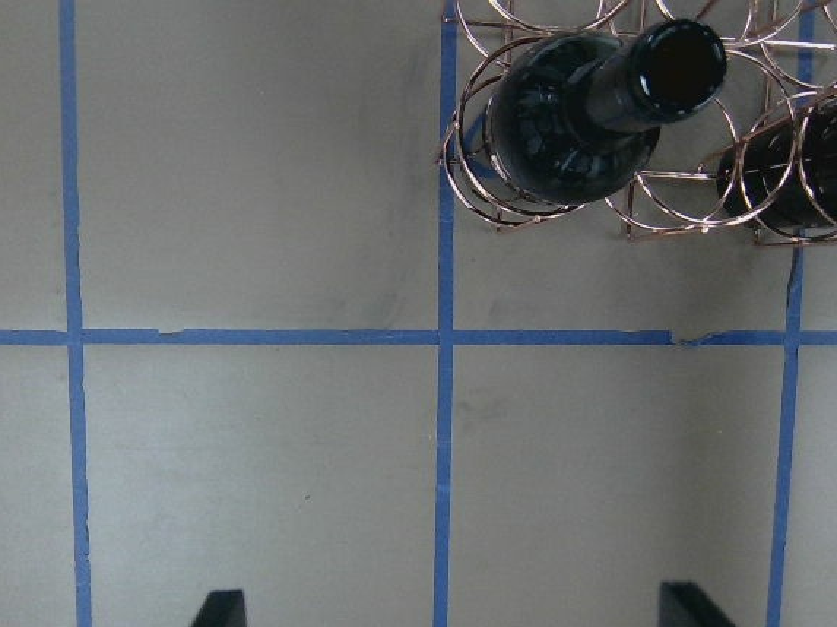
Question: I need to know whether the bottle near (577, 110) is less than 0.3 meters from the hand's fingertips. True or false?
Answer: true

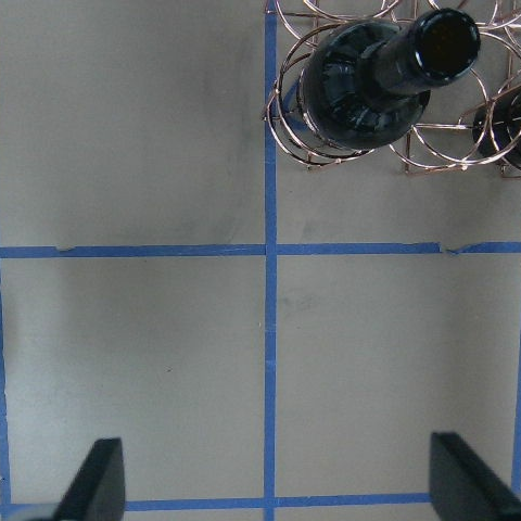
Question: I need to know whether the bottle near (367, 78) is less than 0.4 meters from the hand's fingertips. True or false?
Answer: true

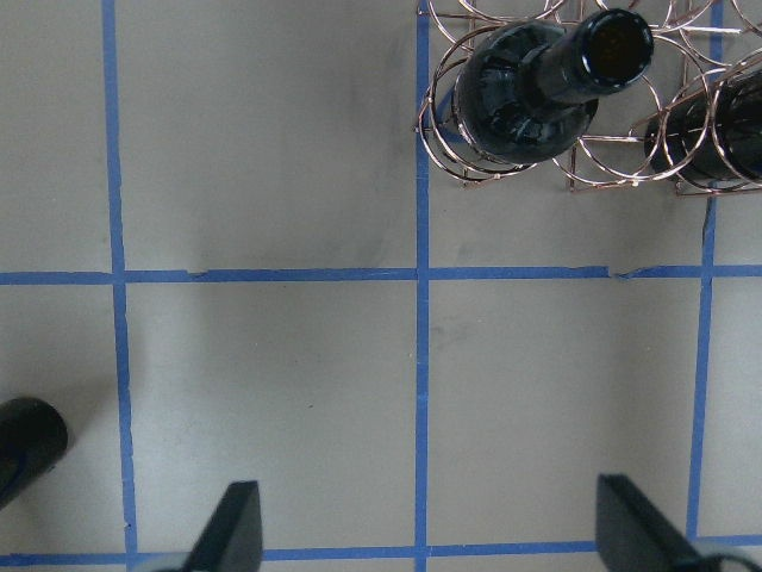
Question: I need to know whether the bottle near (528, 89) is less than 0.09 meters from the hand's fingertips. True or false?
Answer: false

